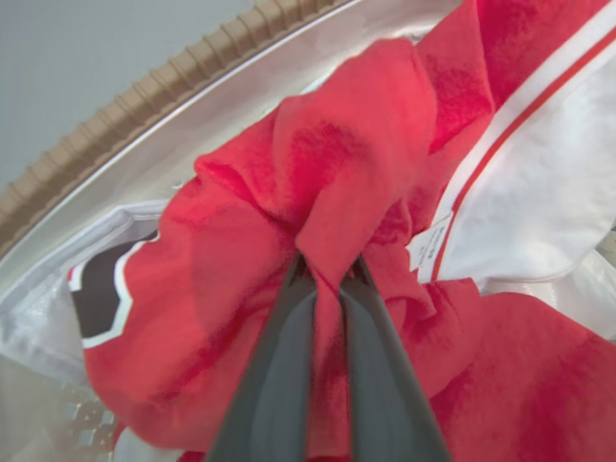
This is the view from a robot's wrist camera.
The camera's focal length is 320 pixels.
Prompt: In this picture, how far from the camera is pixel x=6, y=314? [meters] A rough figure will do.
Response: Approx. 0.10 meters.

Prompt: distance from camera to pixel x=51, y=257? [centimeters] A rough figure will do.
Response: Approx. 11 centimeters.

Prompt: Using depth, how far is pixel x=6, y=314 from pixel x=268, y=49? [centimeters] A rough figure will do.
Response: Approx. 13 centimeters.

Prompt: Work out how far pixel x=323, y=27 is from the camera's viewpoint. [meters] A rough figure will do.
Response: Approx. 0.12 meters.

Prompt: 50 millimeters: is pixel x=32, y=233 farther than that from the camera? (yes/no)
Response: Yes.

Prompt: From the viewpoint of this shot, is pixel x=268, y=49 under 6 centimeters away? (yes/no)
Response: No.

